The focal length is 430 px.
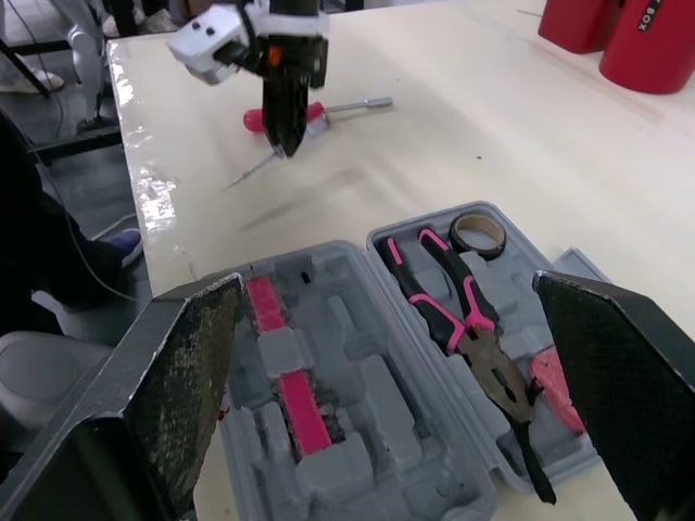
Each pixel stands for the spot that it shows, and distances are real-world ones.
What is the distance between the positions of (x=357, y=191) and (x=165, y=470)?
1.104 feet

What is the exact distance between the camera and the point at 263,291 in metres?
0.279

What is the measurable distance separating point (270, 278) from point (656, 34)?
0.548 m

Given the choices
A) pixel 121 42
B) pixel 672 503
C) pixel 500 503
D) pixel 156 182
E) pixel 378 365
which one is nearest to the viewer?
pixel 672 503

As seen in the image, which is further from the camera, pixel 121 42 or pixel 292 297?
pixel 121 42

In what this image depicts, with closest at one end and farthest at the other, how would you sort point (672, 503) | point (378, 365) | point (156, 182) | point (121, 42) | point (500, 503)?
1. point (672, 503)
2. point (500, 503)
3. point (378, 365)
4. point (156, 182)
5. point (121, 42)

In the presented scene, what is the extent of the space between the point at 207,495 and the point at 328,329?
0.367 feet

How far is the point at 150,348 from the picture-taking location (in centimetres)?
6.1

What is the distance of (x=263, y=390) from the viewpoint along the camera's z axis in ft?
0.785

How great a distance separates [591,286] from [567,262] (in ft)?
0.806

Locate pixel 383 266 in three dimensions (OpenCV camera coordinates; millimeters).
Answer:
(24, 2, 297)

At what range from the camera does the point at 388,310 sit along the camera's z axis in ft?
0.897

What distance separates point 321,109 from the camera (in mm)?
453

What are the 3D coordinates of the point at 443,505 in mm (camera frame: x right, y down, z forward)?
(47, 119, 207)

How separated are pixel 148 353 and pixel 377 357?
0.668 ft

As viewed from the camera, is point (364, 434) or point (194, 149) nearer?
point (364, 434)

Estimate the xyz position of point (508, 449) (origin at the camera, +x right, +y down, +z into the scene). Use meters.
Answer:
(0.086, 0.100, 0.224)

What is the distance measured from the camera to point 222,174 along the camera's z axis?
398 mm

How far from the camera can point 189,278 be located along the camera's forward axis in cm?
31.3

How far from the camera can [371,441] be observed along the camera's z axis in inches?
8.81

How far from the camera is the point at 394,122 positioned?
0.465m

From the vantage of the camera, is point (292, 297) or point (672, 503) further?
point (292, 297)

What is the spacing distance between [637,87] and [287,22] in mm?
500
